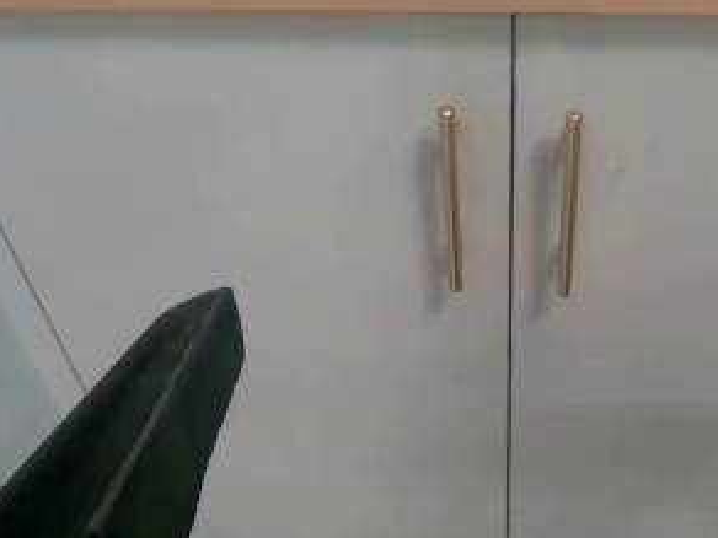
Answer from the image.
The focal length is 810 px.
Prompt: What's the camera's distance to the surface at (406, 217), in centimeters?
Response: 58.8 cm

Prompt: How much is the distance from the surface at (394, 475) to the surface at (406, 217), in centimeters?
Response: 32.3 cm

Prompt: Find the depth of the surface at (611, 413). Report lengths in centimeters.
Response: 69.3 cm

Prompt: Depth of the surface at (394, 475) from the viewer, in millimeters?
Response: 799 mm

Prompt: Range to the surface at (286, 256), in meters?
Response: 0.632 m

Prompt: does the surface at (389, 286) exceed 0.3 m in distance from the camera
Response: Yep

